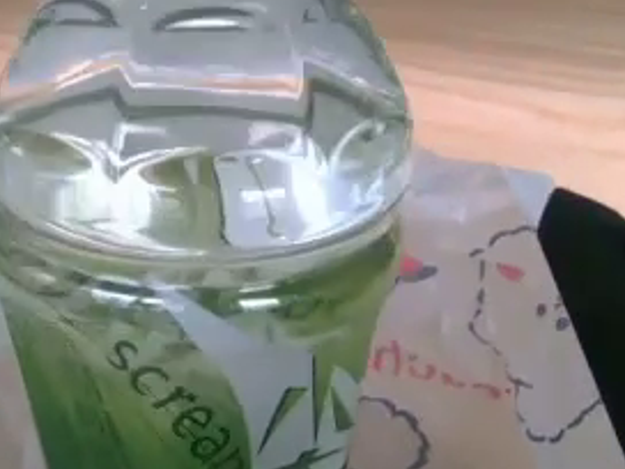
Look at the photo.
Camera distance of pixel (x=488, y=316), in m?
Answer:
In camera coordinates, pixel (x=488, y=316) has a depth of 0.258 m.
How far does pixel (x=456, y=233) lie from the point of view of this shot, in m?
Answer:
From where the picture was taken, pixel (x=456, y=233) is about 0.257 m away.
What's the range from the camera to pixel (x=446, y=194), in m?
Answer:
Pixel (x=446, y=194) has a depth from the camera of 0.252 m.
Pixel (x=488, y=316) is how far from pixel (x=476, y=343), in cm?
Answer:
Pixel (x=476, y=343) and pixel (x=488, y=316) sit about 1.0 cm from each other.
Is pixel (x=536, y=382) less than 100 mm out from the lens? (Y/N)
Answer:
N
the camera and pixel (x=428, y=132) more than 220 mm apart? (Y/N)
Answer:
Y
